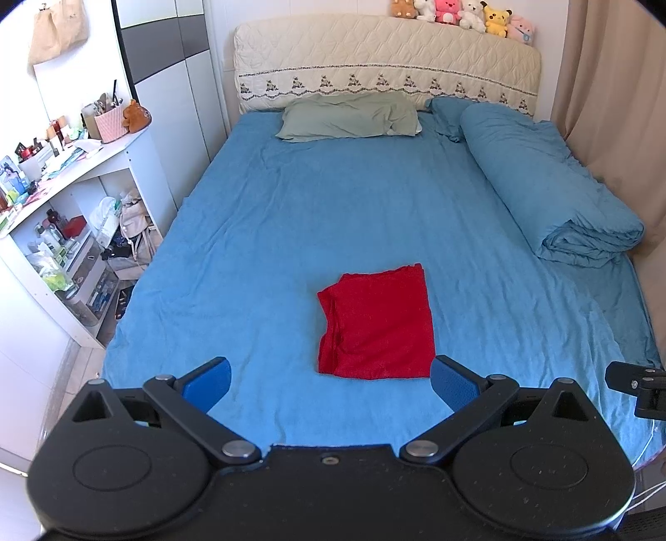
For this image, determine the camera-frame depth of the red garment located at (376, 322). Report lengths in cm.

About 66.5 cm.

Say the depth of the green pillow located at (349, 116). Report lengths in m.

1.265 m.

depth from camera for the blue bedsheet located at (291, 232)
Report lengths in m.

The blue bedsheet located at (291, 232) sits about 0.873 m away.

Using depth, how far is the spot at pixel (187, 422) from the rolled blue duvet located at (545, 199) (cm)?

About 103.4 cm.

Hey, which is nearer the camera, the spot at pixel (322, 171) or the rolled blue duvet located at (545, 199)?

The closer one is the rolled blue duvet located at (545, 199).

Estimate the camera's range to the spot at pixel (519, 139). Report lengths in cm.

Somewhere near 93.8 cm.

